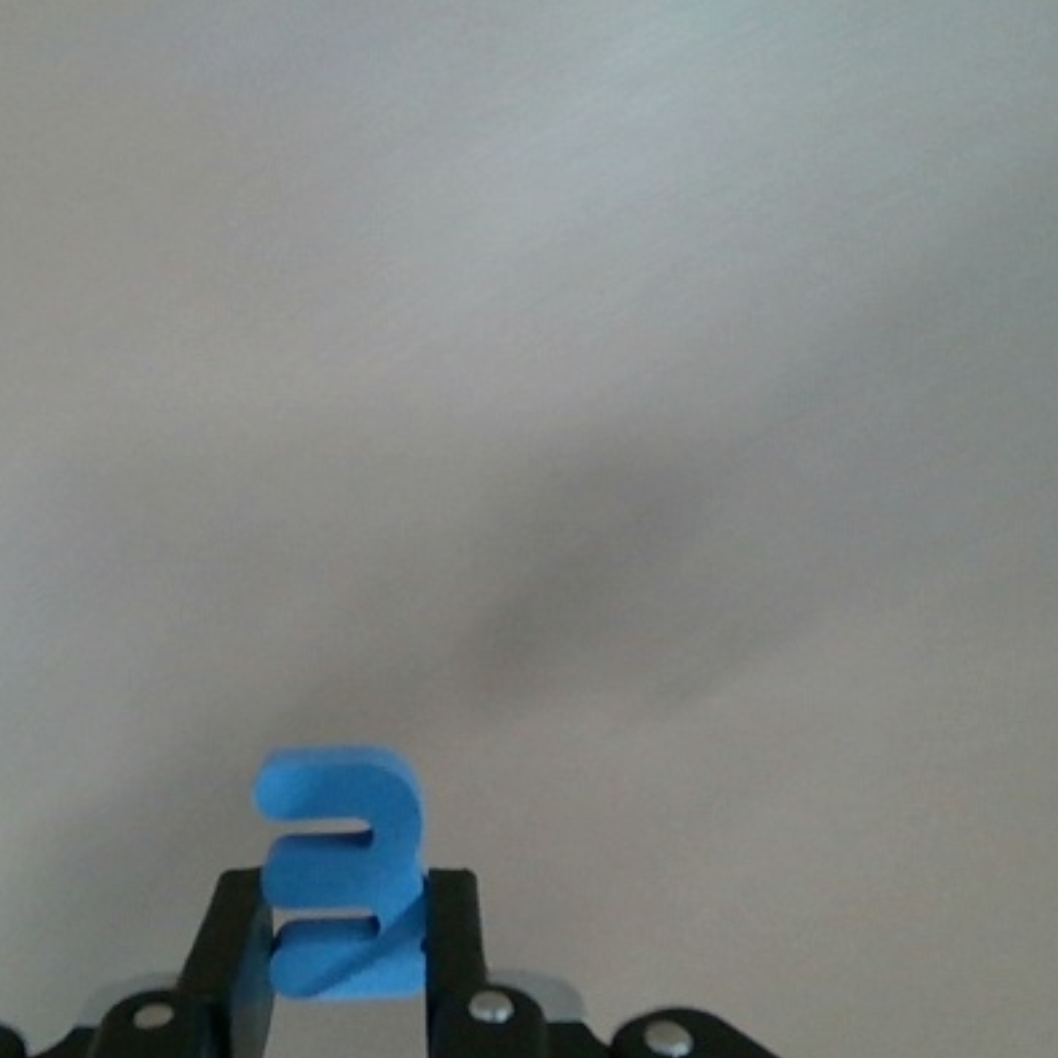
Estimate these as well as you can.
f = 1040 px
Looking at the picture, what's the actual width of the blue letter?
0.9 in
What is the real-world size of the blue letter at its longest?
1.4 in
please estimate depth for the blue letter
5.8 in
